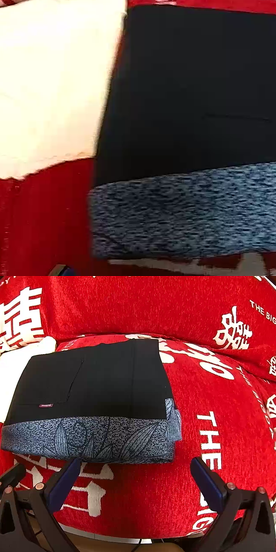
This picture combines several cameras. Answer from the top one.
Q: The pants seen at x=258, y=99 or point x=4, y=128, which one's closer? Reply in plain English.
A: Looking at point x=4, y=128 and the pants seen at x=258, y=99, the camera sits closer to the pants seen at x=258, y=99.
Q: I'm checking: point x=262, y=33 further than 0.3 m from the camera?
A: No.
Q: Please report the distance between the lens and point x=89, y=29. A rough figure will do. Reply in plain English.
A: From the lens, point x=89, y=29 is about 0.34 m away.
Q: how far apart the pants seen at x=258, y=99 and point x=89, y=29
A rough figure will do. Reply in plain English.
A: A string stretched from the pants seen at x=258, y=99 to point x=89, y=29 would measure 0.27 m.
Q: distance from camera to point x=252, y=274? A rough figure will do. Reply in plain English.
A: Point x=252, y=274 is at a depth of 0.15 m.
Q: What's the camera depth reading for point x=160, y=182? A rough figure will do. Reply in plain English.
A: The image puts point x=160, y=182 at a depth of 0.13 m.
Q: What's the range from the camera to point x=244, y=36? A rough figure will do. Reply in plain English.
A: The distance from the camera to point x=244, y=36 is 0.18 m.
